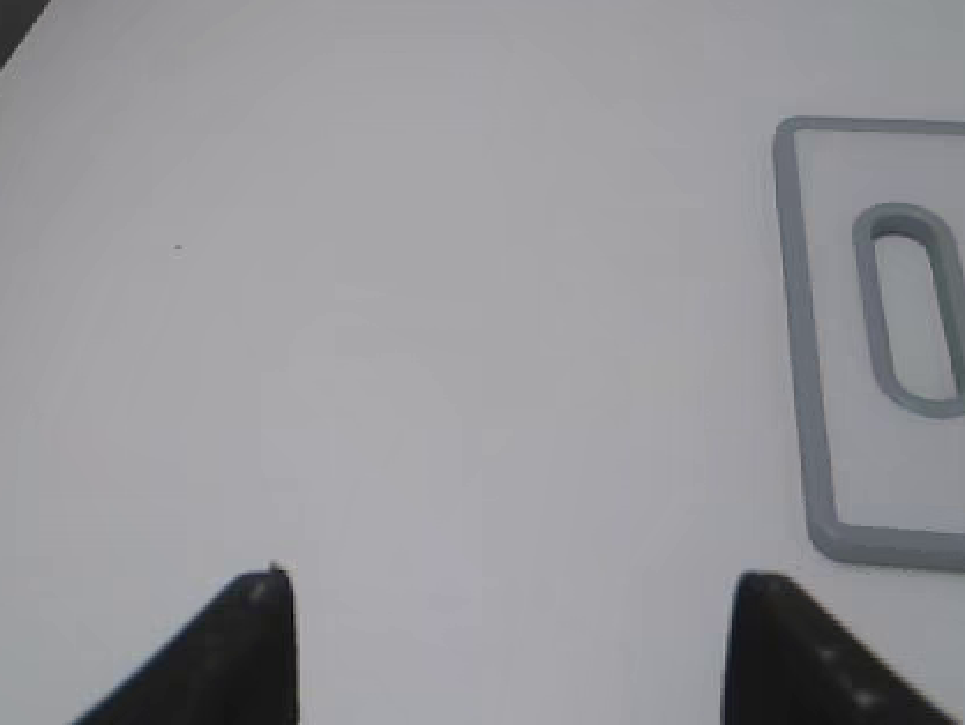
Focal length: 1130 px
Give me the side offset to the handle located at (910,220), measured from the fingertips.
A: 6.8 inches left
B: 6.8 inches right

B

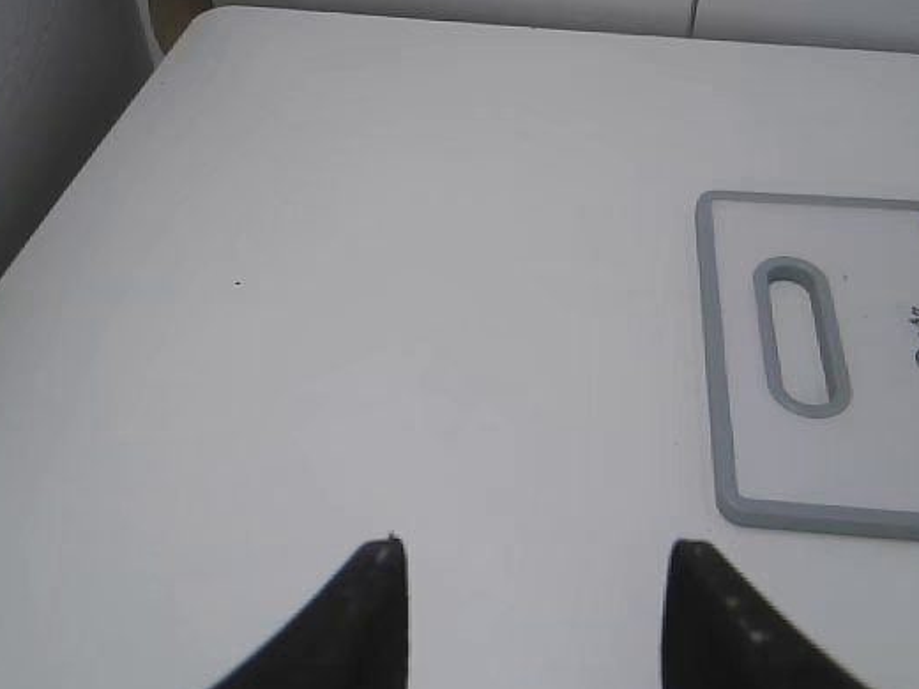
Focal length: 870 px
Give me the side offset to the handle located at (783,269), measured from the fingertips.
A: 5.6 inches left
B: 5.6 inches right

B

